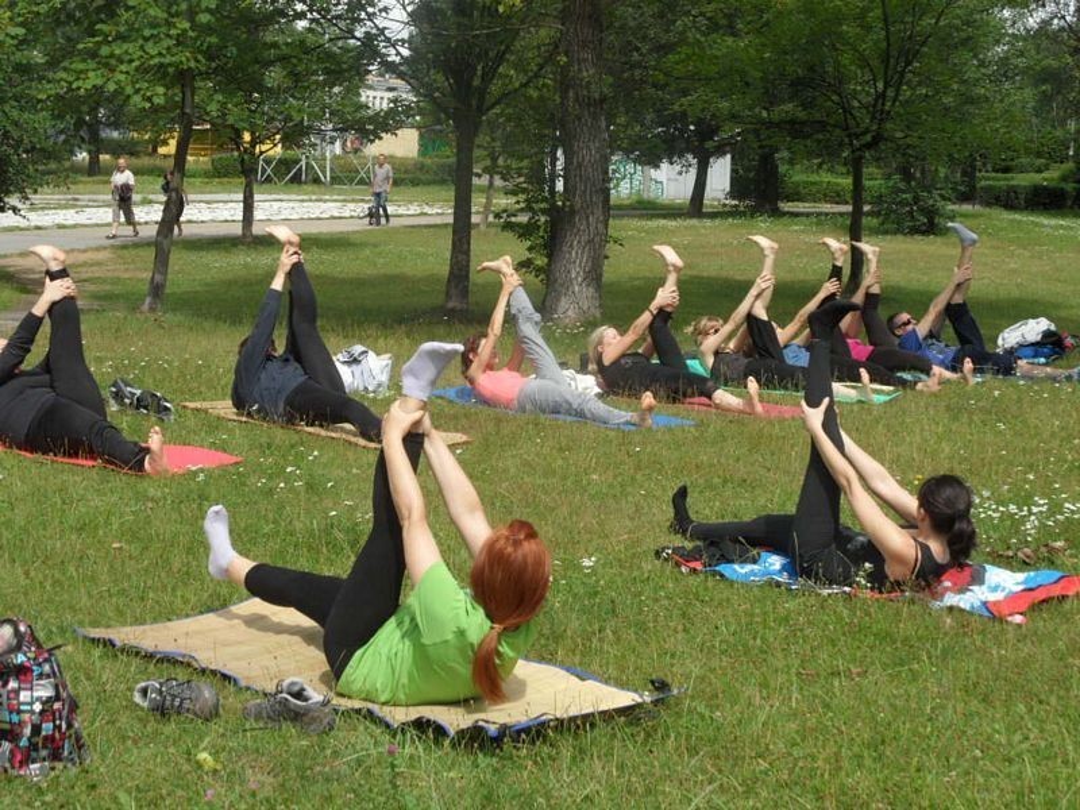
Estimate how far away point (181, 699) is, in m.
5.641
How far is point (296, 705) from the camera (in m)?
5.508
